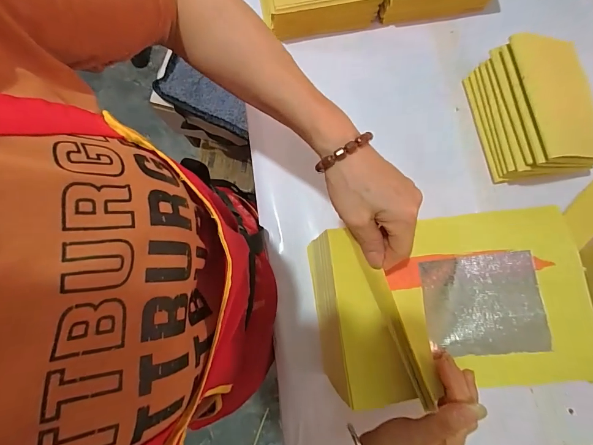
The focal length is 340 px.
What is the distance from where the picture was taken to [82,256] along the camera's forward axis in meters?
0.151

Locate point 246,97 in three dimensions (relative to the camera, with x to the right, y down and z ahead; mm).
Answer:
(-43, -108, 290)

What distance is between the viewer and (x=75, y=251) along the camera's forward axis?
15.0 centimetres

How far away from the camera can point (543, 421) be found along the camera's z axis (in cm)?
43.4

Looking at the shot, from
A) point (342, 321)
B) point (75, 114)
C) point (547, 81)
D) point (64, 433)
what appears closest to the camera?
point (64, 433)

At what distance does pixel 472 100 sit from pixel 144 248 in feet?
1.655

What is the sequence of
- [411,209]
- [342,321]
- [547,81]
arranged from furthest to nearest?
[547,81] > [342,321] > [411,209]

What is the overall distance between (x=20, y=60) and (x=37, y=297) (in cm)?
12.8

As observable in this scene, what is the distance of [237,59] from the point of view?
27.2cm

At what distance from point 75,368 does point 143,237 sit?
62 millimetres

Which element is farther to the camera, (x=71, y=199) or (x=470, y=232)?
(x=470, y=232)

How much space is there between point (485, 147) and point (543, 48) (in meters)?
0.131

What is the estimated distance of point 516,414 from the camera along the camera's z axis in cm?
43.3

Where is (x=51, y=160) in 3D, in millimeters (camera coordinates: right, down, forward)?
(-111, -28, 151)

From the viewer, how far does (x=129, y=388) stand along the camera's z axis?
0.529 ft

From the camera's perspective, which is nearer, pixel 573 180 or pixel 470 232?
pixel 470 232

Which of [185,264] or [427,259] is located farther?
[427,259]

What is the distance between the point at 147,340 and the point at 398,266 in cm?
23.7

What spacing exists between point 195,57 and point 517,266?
35.3cm

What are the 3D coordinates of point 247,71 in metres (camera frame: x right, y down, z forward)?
(-0.040, -0.122, 0.271)

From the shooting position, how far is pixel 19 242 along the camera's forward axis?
13.6cm

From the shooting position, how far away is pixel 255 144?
0.483 metres

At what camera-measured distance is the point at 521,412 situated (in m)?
0.434
